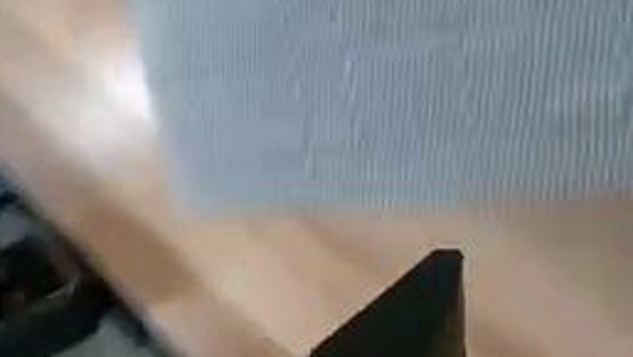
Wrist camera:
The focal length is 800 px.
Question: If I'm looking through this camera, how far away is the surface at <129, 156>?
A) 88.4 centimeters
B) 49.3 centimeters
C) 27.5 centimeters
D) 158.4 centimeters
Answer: C

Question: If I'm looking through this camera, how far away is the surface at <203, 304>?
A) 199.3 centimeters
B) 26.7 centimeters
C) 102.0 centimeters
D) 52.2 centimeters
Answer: B

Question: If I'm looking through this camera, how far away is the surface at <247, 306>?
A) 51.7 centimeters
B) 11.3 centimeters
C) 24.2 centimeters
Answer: C

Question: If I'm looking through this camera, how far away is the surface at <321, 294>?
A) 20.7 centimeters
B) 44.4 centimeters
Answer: A

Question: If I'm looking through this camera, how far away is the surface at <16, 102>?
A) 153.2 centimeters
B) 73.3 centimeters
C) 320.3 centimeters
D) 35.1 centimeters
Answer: D

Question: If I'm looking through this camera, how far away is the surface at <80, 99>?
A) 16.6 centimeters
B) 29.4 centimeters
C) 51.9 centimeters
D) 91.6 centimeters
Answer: B

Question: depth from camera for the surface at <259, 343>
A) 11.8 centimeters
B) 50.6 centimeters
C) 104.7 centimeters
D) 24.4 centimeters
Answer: D

